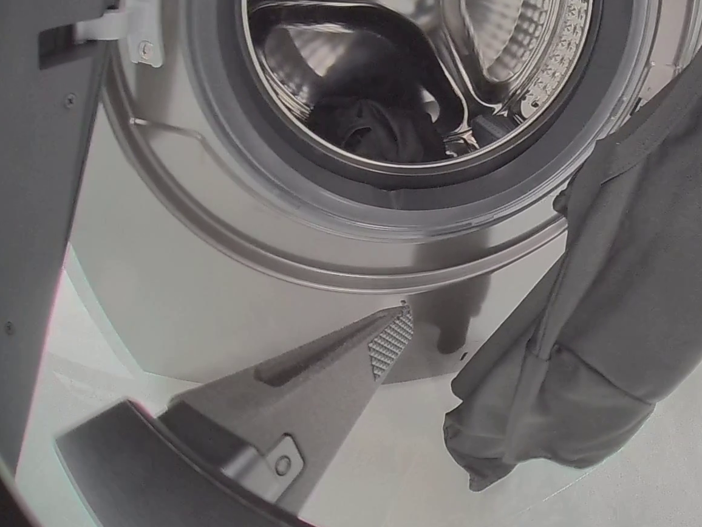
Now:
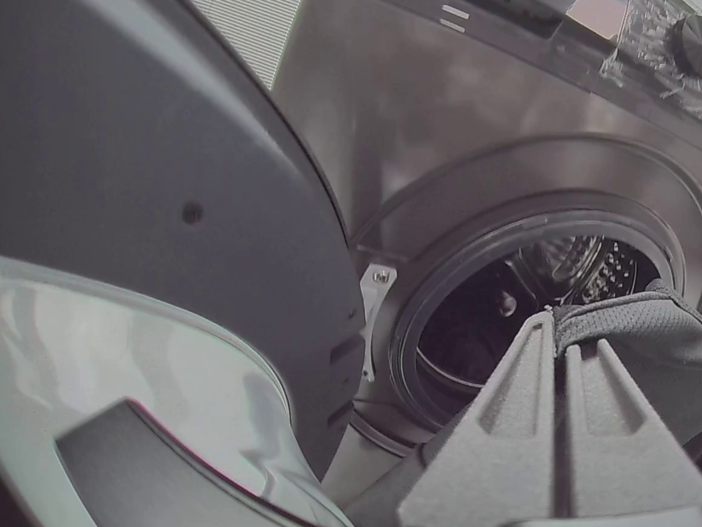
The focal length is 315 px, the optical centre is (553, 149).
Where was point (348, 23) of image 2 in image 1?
out of view
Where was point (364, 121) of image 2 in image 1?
out of view
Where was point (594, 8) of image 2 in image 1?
out of view
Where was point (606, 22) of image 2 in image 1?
out of view
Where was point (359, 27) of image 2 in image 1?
out of view
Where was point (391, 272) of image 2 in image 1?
out of view
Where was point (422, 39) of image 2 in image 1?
out of view
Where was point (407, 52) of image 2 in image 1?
out of view
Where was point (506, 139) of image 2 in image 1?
out of view
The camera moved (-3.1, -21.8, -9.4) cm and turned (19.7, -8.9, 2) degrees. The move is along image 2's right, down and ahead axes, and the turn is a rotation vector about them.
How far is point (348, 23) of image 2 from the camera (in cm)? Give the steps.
In image 1: out of view, so can't triangulate
Estimated depth ≈ 17.2 cm
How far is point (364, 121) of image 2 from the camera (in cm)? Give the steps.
In image 1: out of view, so can't triangulate
Estimated depth ≈ 19.0 cm
